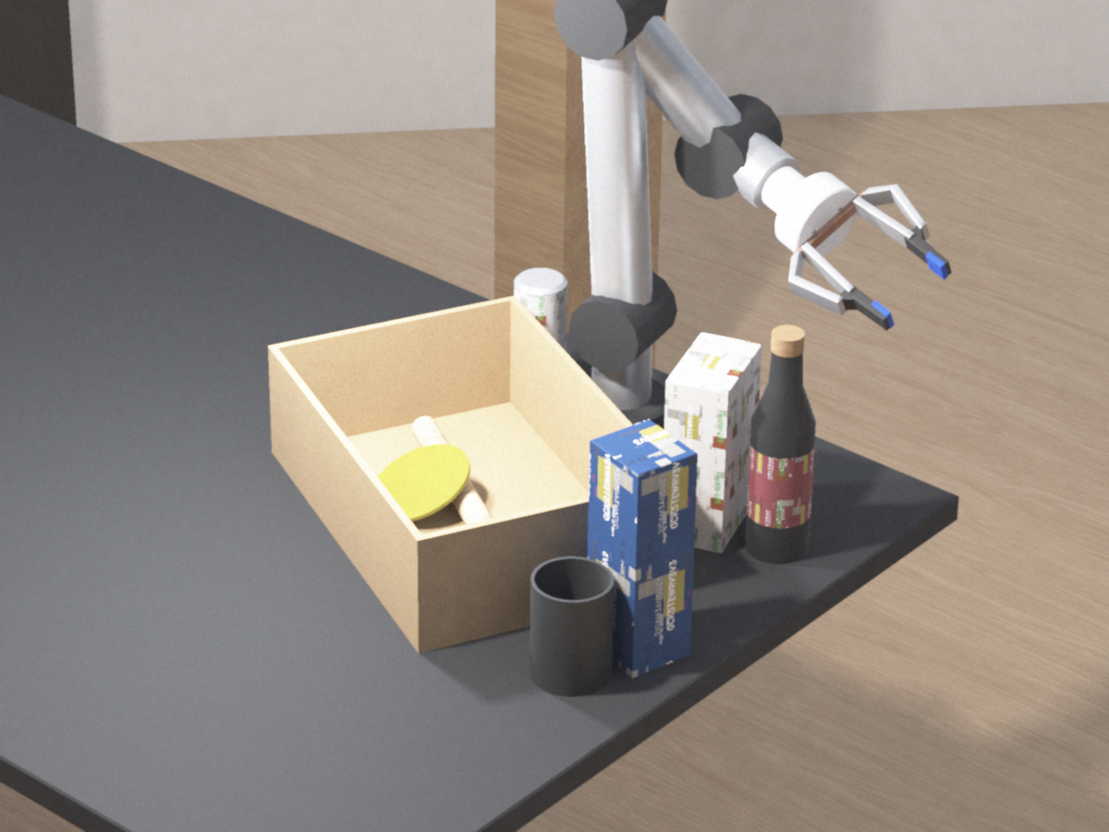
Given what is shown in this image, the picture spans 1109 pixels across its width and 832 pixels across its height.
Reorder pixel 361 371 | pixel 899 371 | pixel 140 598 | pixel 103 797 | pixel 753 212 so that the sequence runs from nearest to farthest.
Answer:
pixel 103 797 → pixel 140 598 → pixel 361 371 → pixel 899 371 → pixel 753 212

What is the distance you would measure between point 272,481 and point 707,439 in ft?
1.47

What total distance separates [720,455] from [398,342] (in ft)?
1.24

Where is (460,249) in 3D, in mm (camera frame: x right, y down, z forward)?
(-151, -269, 5499)

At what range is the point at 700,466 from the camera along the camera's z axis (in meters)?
3.17

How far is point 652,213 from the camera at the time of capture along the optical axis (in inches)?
185.75

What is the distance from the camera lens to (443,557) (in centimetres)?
301.8

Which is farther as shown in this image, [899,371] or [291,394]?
[899,371]

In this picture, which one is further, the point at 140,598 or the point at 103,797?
the point at 140,598

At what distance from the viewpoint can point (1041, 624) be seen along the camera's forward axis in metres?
4.58

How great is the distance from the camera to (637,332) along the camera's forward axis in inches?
129.76

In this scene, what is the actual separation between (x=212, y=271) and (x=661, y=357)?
161.4 centimetres

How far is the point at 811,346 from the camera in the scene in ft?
17.18

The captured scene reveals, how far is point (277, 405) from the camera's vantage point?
10.842ft

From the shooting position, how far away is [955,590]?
465.3 centimetres

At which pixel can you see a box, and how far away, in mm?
(645, 541), 2960 mm

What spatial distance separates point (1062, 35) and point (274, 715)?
330.1cm

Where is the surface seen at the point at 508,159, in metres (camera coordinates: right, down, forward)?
(-0.062, -0.345, 4.583)
